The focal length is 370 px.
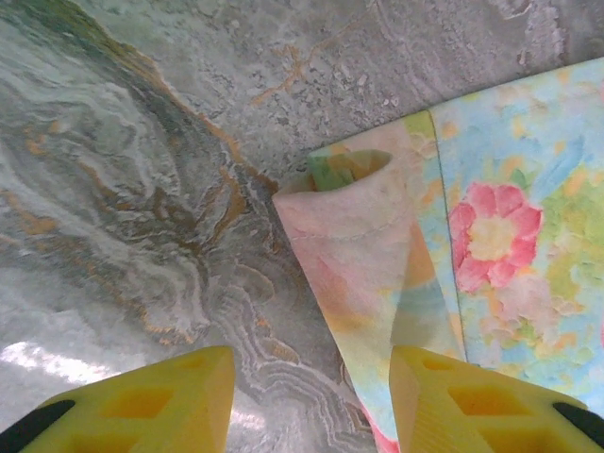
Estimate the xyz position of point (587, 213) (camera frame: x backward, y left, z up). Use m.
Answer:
(-0.157, -0.121, 0.006)

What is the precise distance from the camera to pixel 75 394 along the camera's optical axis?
6.6cm

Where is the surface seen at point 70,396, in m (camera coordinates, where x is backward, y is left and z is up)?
(-0.065, 0.042, -0.030)

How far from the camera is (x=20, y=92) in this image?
0.280ft

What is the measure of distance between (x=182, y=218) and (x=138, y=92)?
0.035m

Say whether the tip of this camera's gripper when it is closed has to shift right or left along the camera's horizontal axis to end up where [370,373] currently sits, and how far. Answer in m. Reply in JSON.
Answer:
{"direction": "right", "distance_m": 0.020}

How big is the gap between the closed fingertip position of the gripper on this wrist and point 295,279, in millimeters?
35

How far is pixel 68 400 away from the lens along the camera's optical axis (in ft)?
0.210

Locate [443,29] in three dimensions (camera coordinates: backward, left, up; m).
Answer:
(-0.122, -0.045, 0.066)

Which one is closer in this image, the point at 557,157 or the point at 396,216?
the point at 396,216

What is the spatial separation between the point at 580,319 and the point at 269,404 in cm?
14.9

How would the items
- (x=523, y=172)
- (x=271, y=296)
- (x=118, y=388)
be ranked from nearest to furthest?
(x=118, y=388) → (x=271, y=296) → (x=523, y=172)

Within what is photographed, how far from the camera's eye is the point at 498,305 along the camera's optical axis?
0.158m

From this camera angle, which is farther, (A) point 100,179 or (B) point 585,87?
(B) point 585,87

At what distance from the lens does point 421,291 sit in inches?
4.51

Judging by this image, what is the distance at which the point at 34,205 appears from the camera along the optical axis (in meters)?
0.091

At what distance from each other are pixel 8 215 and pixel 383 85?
0.111 meters

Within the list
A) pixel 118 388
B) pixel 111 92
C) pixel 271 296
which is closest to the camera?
pixel 118 388

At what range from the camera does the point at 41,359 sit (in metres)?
0.100

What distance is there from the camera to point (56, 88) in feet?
0.288

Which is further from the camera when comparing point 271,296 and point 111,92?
point 271,296

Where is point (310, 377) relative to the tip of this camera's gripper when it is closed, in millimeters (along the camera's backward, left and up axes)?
(-41, 0, -20)

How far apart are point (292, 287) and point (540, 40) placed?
0.130 meters

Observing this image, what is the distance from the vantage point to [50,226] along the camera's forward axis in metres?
0.094

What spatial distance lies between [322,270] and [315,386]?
5.2 centimetres

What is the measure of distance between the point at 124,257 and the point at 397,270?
7.8 centimetres

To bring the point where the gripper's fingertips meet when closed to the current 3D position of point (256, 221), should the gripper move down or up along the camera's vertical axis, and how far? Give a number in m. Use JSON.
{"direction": "up", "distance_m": 0.037}
